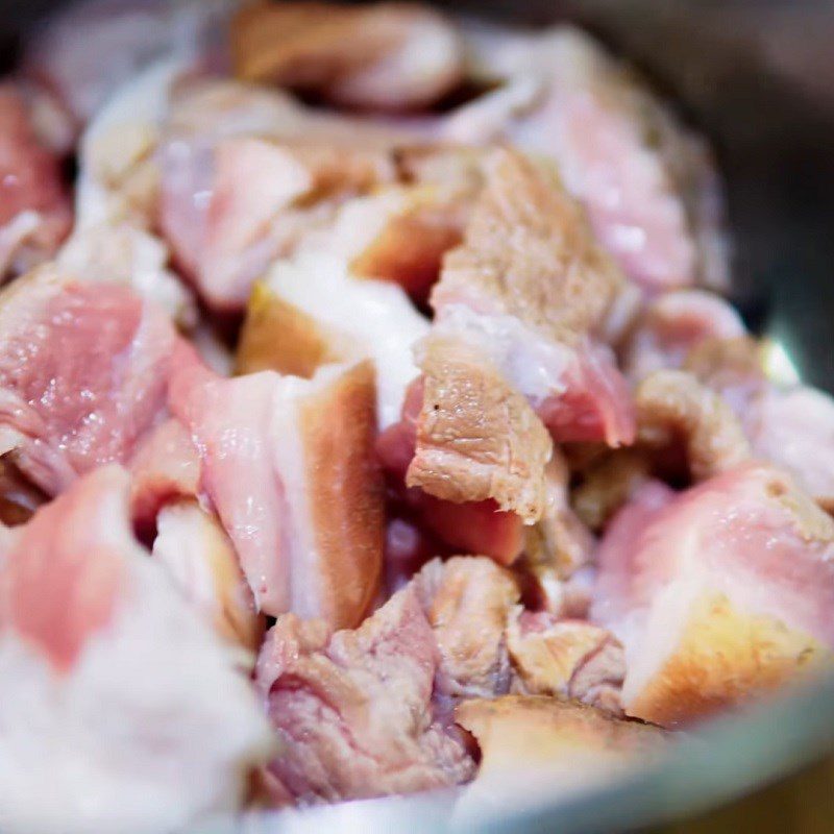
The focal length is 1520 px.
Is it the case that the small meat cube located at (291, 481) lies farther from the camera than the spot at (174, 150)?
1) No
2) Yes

1) No

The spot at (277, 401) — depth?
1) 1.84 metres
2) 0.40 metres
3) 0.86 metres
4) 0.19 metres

4) 0.19 metres

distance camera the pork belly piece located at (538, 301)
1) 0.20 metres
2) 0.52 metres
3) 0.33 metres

1) 0.20 metres

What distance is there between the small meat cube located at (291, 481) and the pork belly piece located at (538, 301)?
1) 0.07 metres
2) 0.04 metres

2) 0.04 metres

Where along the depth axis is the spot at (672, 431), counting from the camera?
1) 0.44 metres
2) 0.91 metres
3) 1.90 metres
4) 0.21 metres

4) 0.21 metres

